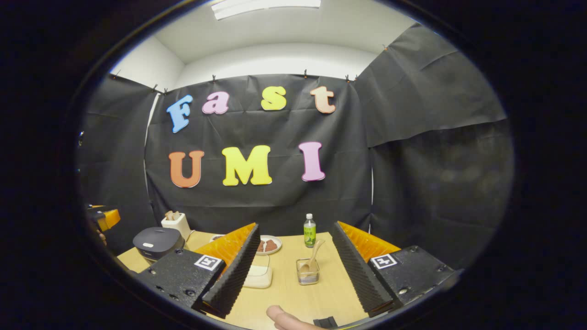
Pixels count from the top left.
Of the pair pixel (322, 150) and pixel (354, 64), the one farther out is pixel (354, 64).
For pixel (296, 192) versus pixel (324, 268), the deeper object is pixel (296, 192).
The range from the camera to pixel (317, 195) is 103.1 centimetres.
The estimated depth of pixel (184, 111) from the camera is 84.6 centimetres.
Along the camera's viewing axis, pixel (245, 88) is 103.8 centimetres out.
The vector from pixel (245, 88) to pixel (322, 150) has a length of 88.1 centimetres.
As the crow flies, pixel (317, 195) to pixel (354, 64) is 176.5 centimetres.
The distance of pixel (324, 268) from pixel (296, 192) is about 63.5 centimetres.
